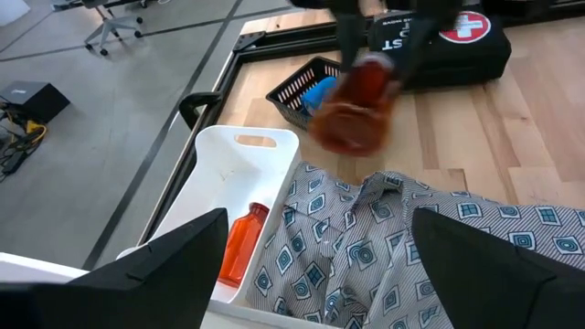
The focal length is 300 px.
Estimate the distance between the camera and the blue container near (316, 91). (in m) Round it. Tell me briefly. That's 0.41 m.
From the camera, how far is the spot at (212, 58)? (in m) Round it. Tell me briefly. I'd say 2.48 m.
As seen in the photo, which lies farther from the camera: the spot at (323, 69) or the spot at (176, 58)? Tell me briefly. The spot at (176, 58) is further away.
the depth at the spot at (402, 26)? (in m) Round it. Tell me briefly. Roughly 0.43 m from the viewpoint.
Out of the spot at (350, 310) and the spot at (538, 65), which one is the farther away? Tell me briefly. The spot at (538, 65) is farther.
